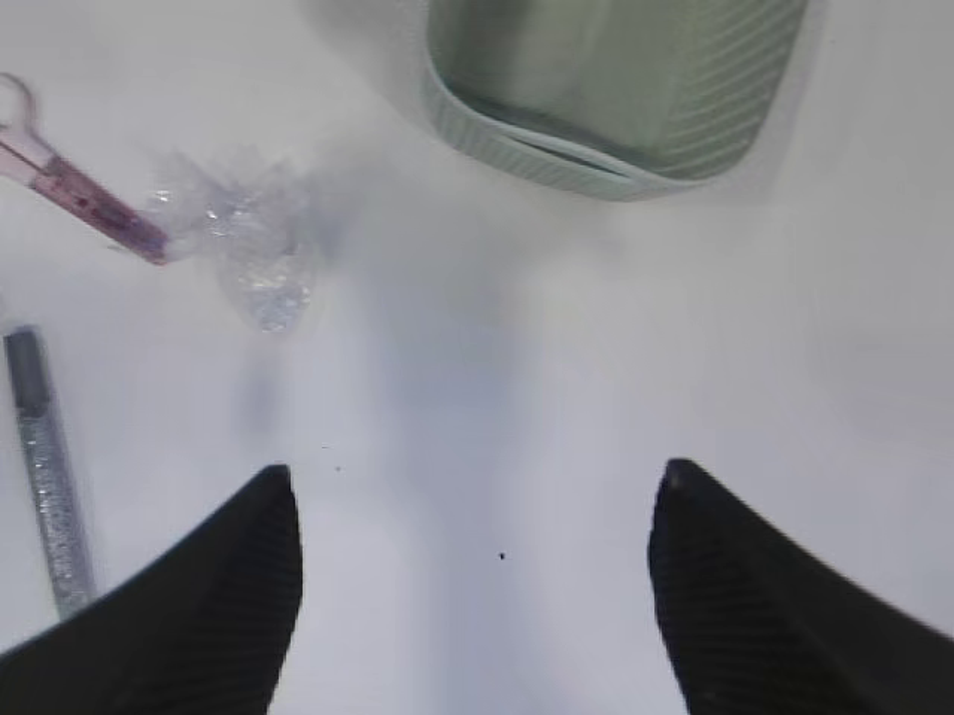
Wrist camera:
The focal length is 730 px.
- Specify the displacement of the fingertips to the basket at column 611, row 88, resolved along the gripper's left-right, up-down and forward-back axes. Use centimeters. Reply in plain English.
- My fingers reach the basket at column 611, row 88 once I move 7.9 cm to the right, 2.9 cm up and 30.4 cm forward.
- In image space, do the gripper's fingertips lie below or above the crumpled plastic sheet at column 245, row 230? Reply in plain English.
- In the image, the gripper's fingertips are below the crumpled plastic sheet at column 245, row 230.
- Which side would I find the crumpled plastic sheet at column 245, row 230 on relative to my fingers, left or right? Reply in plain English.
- With the gripper as reference, the crumpled plastic sheet at column 245, row 230 sits to the left.
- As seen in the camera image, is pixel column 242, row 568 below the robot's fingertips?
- Yes.
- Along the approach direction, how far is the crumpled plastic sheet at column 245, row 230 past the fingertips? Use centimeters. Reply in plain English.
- Along the tool axis, the crumpled plastic sheet at column 245, row 230 sits beyond the tool tip by 24.7 cm.
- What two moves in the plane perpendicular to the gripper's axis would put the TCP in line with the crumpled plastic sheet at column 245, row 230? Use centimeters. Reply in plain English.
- Aligning the claw with the crumpled plastic sheet at column 245, row 230 in the gripper's frame takes 10.6 cm to the left and 3.0 cm down.
